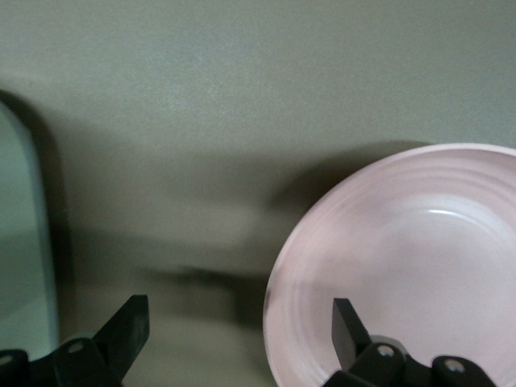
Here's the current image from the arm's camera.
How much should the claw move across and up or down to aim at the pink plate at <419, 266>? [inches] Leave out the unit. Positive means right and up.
4.2, 0.7
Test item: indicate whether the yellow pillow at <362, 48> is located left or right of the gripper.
No yellow pillow visible.
